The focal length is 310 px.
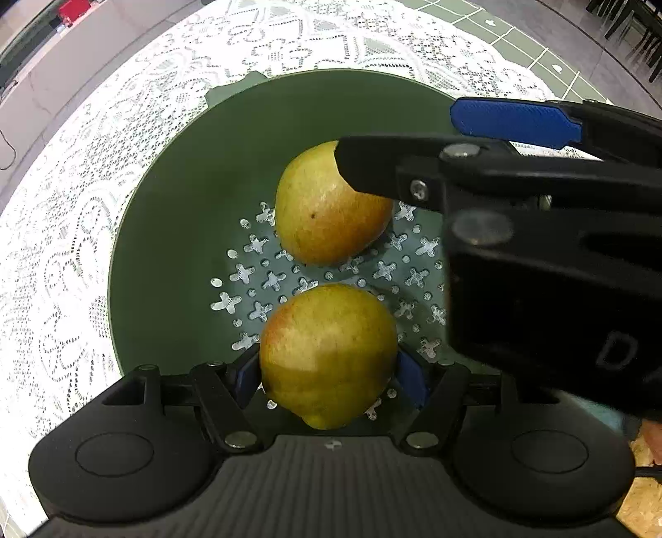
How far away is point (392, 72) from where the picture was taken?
0.740 feet

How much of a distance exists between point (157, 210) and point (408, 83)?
5.38 inches

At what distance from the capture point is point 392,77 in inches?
4.95

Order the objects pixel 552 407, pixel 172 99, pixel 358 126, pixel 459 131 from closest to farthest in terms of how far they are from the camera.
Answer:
pixel 552 407, pixel 459 131, pixel 358 126, pixel 172 99

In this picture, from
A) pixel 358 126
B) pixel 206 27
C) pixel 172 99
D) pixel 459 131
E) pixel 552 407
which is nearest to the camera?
pixel 552 407

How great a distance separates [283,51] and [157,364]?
28.9 centimetres

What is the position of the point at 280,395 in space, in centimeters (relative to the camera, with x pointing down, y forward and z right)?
(4.8, 11.8, -2.1)

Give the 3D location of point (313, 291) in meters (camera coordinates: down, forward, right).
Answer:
(0.007, 0.130, -0.008)

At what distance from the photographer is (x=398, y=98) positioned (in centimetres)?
13.3

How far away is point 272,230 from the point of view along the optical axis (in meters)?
0.196

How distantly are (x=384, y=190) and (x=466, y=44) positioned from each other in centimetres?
29.6

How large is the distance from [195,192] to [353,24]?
262 mm

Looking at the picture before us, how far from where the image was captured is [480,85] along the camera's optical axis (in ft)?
0.724

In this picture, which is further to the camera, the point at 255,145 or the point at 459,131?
the point at 255,145

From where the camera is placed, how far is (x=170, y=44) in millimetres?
265

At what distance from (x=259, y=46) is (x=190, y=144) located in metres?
0.206

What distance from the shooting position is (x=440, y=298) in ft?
0.600

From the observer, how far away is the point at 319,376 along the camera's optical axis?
0.111 meters

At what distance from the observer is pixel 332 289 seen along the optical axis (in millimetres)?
129

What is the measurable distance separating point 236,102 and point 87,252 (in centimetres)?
19.4

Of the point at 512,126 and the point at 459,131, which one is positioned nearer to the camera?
the point at 512,126

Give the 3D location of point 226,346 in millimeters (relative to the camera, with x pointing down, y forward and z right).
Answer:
(41, 171, -62)

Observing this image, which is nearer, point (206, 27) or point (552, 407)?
point (552, 407)
